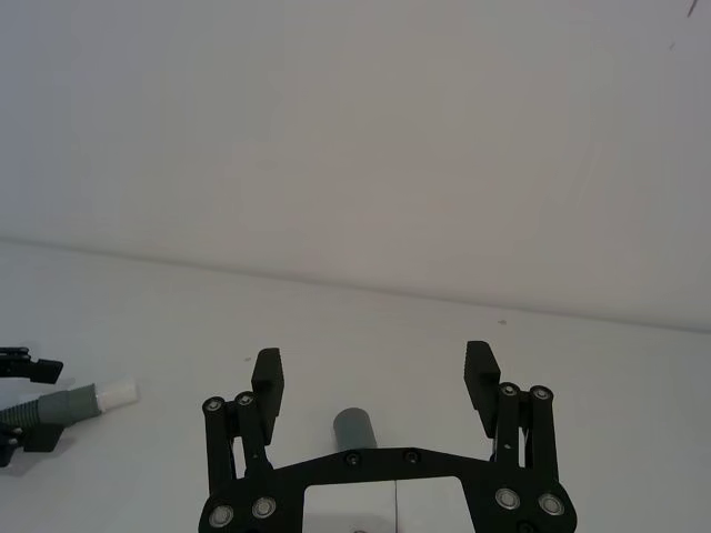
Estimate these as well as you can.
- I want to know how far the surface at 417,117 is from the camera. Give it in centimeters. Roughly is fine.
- 44 centimeters
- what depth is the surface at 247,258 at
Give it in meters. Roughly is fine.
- 0.56 meters
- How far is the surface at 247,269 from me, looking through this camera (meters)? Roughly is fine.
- 0.57 meters
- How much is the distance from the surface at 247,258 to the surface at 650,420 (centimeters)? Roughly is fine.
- 46 centimeters
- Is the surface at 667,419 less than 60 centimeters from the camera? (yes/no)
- yes
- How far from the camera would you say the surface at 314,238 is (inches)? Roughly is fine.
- 21 inches
